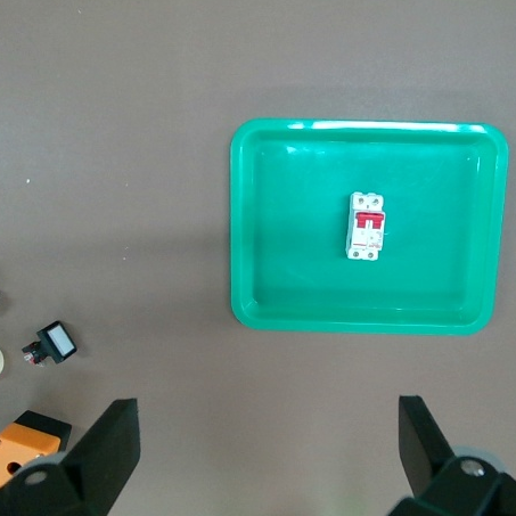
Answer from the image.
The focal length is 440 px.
the scale at column 351, row 279 ahead of fingertips along the gripper's axis:
Not in this picture
lateral correction for the green tray at column 250, row 288:
Left
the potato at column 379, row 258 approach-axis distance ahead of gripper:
No potato visible
